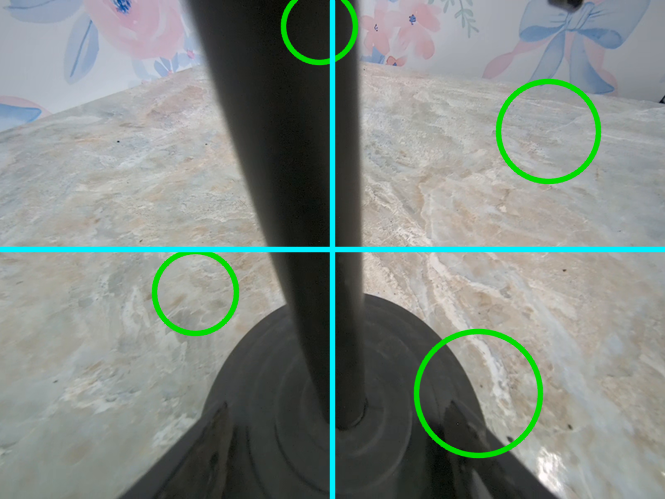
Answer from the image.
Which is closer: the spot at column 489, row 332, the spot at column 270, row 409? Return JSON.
{"result": "spot at column 270, row 409"}

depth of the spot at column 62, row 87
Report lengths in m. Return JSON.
{"result_m": 0.385}

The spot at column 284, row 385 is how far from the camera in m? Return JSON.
{"result_m": 0.097}

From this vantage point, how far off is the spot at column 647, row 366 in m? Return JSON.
{"result_m": 0.131}

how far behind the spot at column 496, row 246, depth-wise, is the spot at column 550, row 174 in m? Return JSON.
{"result_m": 0.061}

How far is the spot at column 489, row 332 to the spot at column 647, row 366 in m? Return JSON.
{"result_m": 0.073}

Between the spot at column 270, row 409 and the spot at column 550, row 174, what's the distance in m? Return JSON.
{"result_m": 0.292}

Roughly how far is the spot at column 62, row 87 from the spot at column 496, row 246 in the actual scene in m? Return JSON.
{"result_m": 0.549}

